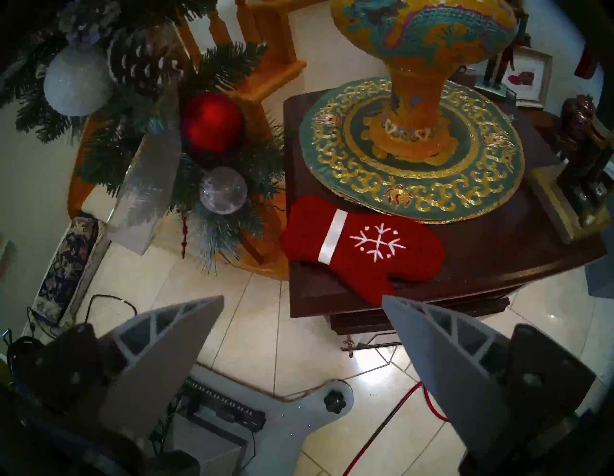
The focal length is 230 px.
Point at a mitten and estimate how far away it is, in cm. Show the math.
Location: (363, 247)
Endpoints: (286, 227), (435, 276)
Size in pixels = √((435 - 286)² + (276 - 227)²) = 157 px
Actual size ≈ 12.0 cm
Distance from the camera = focal length × actual size / size in pixels = 230 × 12.0 / 157 = 17.6 cm
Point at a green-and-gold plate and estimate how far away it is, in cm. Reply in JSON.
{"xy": [332, 165], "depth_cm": 24.2}
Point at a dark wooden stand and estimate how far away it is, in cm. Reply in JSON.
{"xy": [465, 266], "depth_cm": 17.7}
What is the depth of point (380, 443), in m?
0.606
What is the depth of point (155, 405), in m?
0.061
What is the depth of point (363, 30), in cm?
13.6
